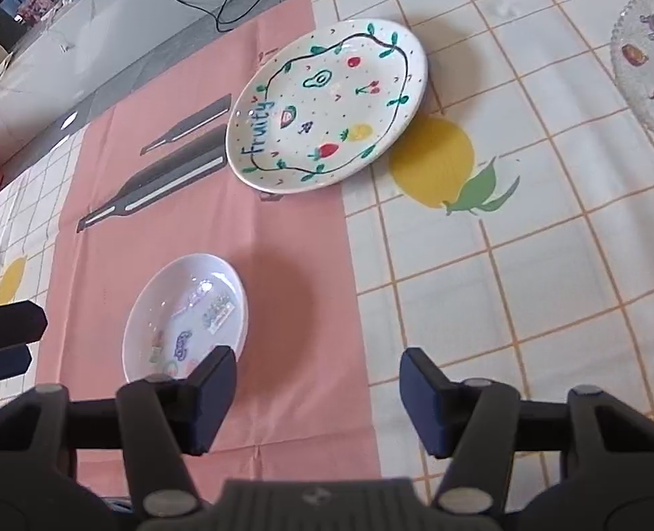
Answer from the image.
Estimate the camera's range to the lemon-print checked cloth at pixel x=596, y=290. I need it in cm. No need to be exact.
19cm

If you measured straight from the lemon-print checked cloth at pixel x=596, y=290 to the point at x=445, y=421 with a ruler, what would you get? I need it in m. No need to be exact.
0.13m

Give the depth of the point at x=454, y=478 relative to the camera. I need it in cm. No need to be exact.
6cm

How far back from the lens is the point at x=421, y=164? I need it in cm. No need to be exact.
26cm

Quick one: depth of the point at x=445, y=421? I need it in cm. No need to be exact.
9cm

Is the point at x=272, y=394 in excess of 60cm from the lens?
no

